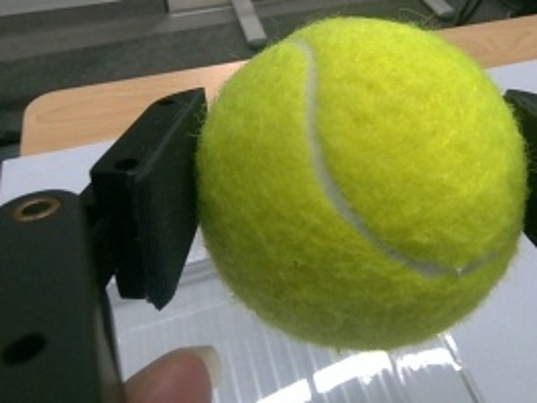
**Question:** In the real world, how wide is the tennis ball at (363, 157) (cm)? Return JSON.
**Answer:** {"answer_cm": 6.7}

